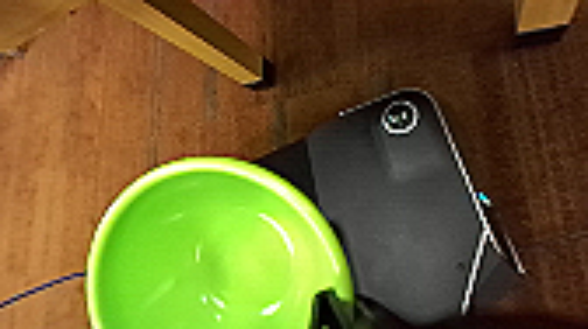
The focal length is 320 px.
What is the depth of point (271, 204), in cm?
16.2
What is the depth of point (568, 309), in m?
0.58
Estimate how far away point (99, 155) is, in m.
1.42
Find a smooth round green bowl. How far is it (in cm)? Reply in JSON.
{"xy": [218, 257], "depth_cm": 17.0}
